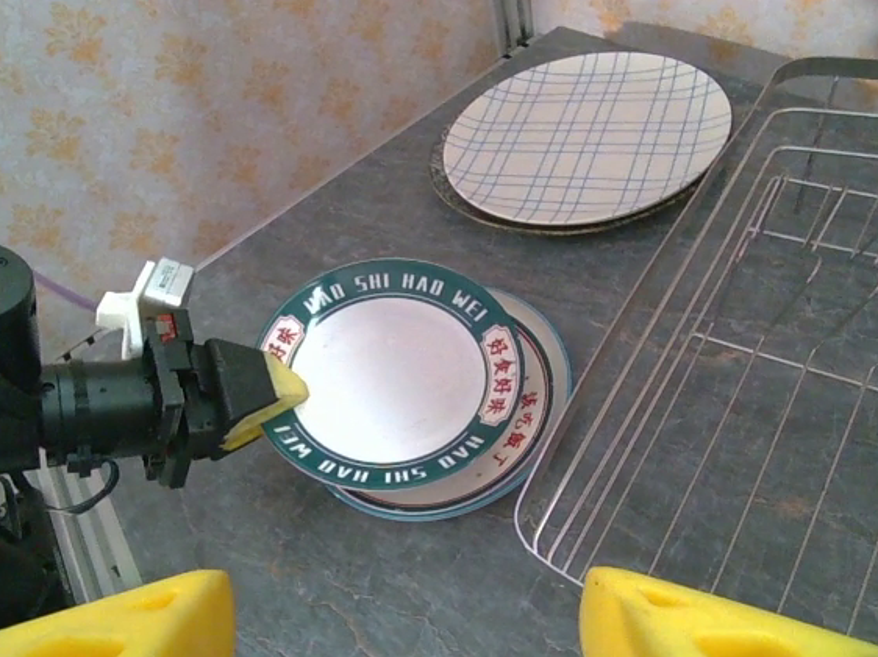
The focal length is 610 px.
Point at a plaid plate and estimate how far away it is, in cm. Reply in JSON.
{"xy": [586, 131], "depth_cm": 56.7}
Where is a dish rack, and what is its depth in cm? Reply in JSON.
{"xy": [775, 358], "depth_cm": 41.0}
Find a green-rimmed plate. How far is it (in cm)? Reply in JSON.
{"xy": [399, 373], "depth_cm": 41.4}
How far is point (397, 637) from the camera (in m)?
0.373
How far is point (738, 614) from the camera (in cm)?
7.4
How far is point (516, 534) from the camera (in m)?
0.390
